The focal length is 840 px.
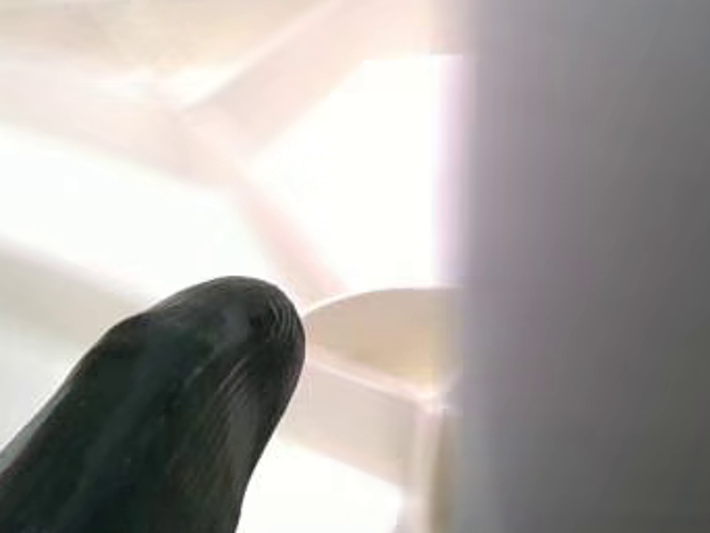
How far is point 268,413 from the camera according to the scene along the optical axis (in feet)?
0.309

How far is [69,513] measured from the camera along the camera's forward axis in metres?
0.058

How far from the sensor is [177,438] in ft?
0.221

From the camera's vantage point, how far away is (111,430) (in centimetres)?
6.4

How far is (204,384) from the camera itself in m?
0.072

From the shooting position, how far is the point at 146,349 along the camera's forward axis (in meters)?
0.072

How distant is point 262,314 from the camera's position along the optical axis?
0.280ft
